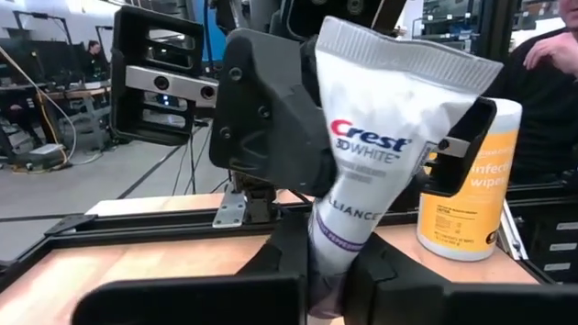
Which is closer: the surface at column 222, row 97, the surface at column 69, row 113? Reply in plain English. Should be the surface at column 222, row 97.
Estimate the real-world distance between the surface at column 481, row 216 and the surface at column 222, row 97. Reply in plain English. Around 386 mm, point to point.
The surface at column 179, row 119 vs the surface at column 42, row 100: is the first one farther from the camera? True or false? False.
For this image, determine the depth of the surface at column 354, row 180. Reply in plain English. Somewhere near 67 mm.
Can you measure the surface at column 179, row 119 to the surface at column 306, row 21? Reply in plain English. It comes to 81 mm.
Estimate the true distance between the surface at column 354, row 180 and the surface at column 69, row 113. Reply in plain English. Approximately 4862 mm.
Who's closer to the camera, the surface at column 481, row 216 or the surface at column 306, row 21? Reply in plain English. The surface at column 306, row 21 is in front.
